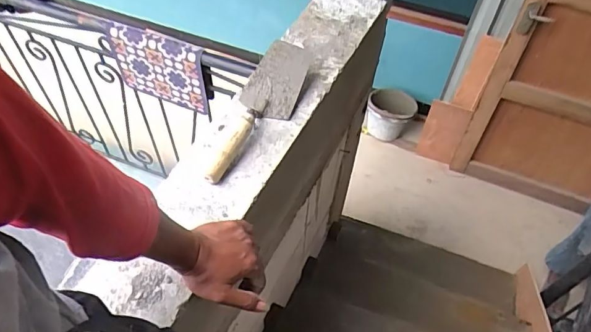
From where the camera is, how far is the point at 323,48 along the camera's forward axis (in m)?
0.879

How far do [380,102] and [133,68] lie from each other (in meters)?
1.480

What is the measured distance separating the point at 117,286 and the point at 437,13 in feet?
6.443

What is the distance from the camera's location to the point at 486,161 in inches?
94.02

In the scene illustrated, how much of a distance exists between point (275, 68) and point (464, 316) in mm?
1396

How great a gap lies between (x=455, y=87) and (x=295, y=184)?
1.740 m

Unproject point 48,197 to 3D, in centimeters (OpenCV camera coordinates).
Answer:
(-18.0, 2.3, 34.3)

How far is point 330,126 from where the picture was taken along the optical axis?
91.7 cm

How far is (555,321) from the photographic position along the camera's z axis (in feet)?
5.729

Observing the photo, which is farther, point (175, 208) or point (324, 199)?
point (324, 199)

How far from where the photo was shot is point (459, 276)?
2.048m

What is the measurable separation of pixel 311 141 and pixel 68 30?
1295 millimetres

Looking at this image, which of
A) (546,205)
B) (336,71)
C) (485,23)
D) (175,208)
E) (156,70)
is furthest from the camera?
(546,205)

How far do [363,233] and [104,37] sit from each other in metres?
1.351

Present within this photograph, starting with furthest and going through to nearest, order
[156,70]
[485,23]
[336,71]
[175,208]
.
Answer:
[485,23] > [156,70] > [336,71] > [175,208]

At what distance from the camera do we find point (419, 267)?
2.125 metres

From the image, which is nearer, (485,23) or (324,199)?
(324,199)

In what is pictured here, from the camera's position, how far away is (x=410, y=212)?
2456 mm

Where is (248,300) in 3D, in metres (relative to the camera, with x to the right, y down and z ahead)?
(-0.061, 0.177, 0.610)

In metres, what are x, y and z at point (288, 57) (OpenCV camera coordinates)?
(-0.012, -0.193, 0.817)

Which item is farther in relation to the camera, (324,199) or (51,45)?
(51,45)

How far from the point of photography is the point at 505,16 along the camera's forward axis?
190.3 centimetres

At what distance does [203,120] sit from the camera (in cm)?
179.9
